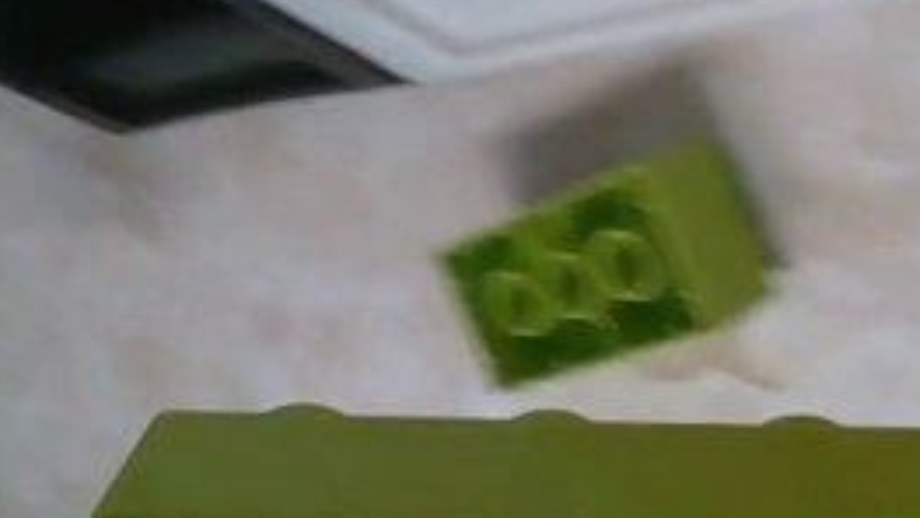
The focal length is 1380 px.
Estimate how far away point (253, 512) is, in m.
0.076
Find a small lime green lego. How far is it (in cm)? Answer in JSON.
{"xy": [645, 257], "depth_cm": 23.9}
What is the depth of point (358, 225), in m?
0.329
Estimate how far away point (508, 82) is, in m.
0.280
